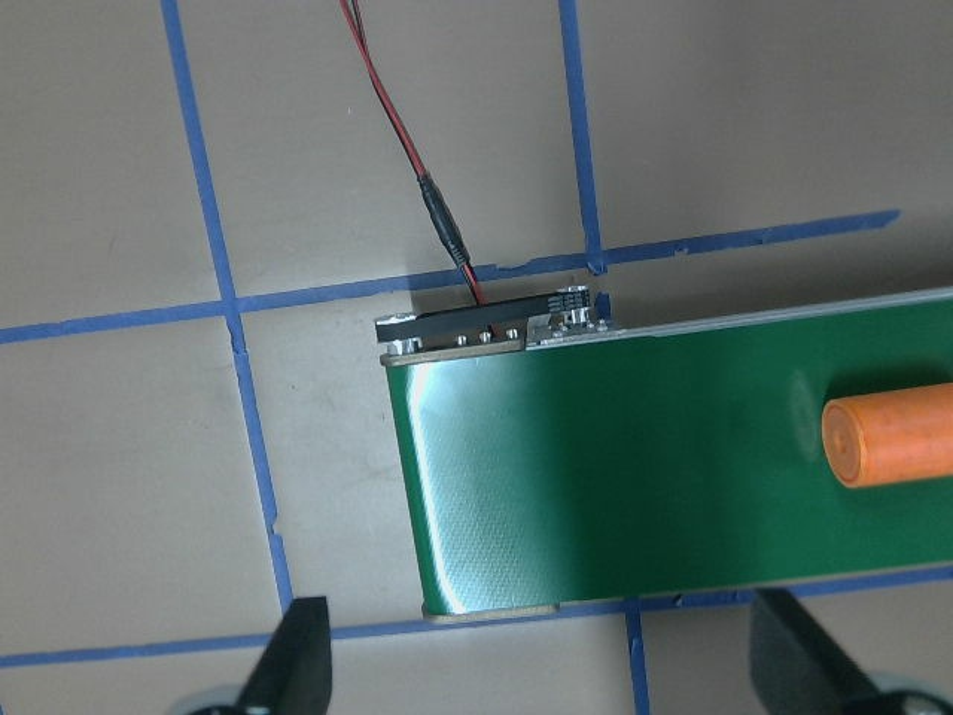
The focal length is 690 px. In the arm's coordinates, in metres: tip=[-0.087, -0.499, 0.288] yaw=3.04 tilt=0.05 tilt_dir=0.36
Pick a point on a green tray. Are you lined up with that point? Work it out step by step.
Green tray: pixel (641, 462)
Where the gripper would land: (525, 408)
Offset right in the picture: about 0.065 m
Offset up in the picture: about -0.033 m
Picture right, in the arm's axes = (cos(yaw), sin(yaw)) = (cos(3.04), sin(3.04)) = (-0.995, 0.101)
Picture up, in the arm's axes = (-sin(yaw), cos(yaw)) = (-0.101, -0.995)
Move = offset right * picture right + offset up * picture up = 0.065 * (-0.995, 0.101) + (-0.033) * (-0.101, -0.995) = (-0.061, 0.039) m
Target = tip + move = (-0.087, -0.499) + (-0.061, 0.039) = (-0.148, -0.460) m
Length of the move = sqrt((-0.061)^2 + 0.039^2) = 0.072 m
Lined up (within 0.02 m)? 0.072 >= 0.02, so no
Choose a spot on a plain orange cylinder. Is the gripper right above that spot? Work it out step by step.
Plain orange cylinder: pixel (885, 438)
Where the gripper would land: (525, 408)
Offset right in the picture: about 0.181 m
Offset up in the picture: about -0.012 m
Picture right, in the arm's axes = (cos(yaw), sin(yaw)) = (cos(3.04), sin(3.04)) = (-0.995, 0.101)
Picture up, in the arm's axes = (-sin(yaw), cos(yaw)) = (-0.101, -0.995)
Move = offset right * picture right + offset up * picture up = 0.181 * (-0.995, 0.101) + (-0.012) * (-0.101, -0.995) = (-0.179, 0.030) m
Target = tip + move = (-0.087, -0.499) + (-0.179, 0.030) = (-0.266, -0.469) m
Length of the move = sqrt((-0.179)^2 + 0.030^2) = 0.181 m
Lined up (within 0.02 m)? 0.181 >= 0.02, so no
